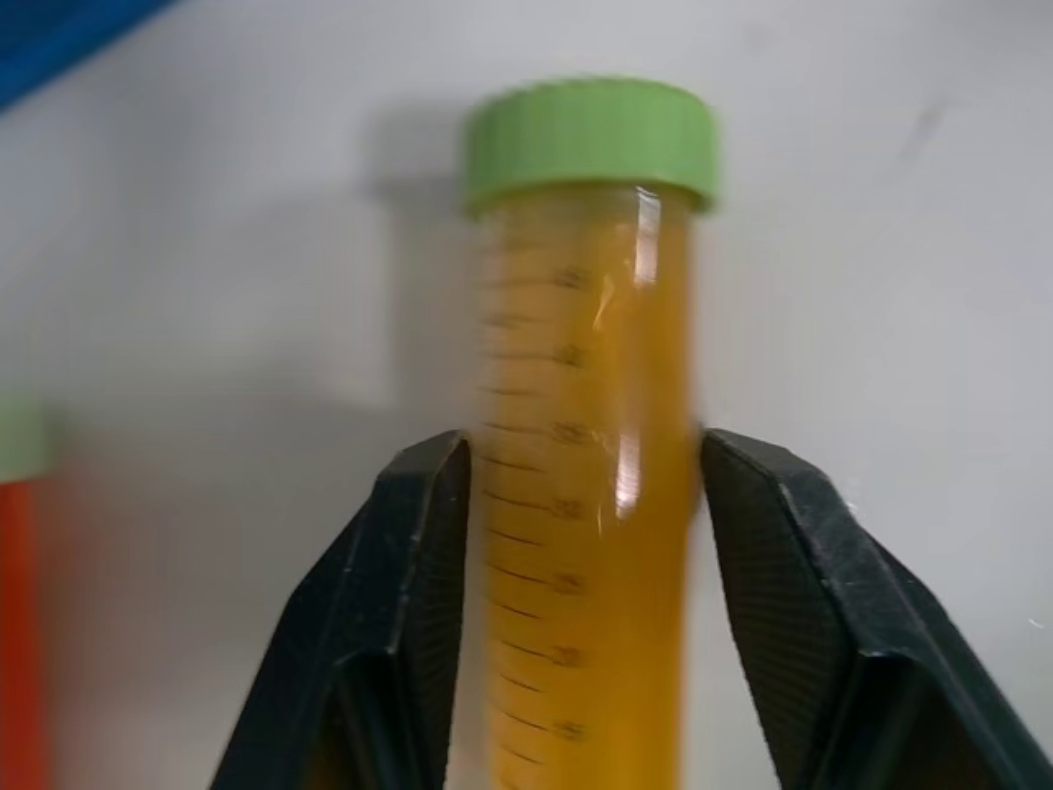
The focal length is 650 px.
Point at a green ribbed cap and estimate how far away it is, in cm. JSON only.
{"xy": [609, 127], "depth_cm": 8.3}
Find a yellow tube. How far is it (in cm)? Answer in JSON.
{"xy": [586, 436], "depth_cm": 8.9}
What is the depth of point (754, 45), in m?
0.102
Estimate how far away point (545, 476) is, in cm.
9.1
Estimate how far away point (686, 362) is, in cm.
9.4
